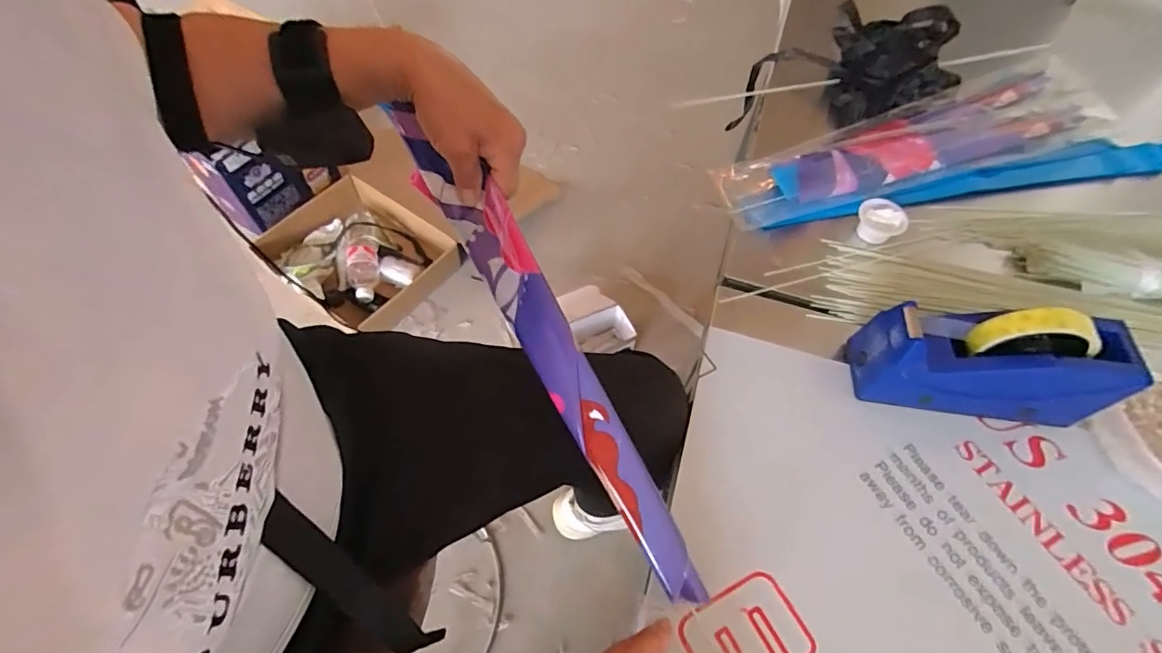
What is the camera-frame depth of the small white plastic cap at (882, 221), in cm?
60.5
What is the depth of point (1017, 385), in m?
0.43
